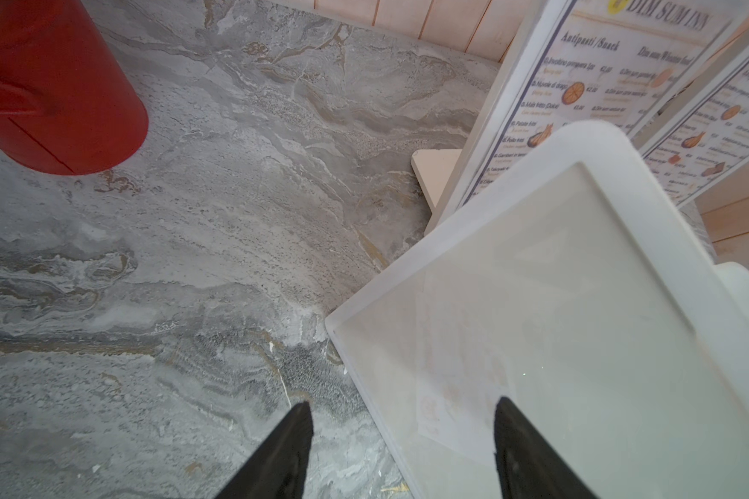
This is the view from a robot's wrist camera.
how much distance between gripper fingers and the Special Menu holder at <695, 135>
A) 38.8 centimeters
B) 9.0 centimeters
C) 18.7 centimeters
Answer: A
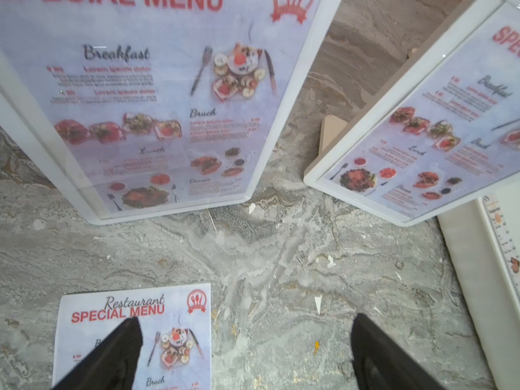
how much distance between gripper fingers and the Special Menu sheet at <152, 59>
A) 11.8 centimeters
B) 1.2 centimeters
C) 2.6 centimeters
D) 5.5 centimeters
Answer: A
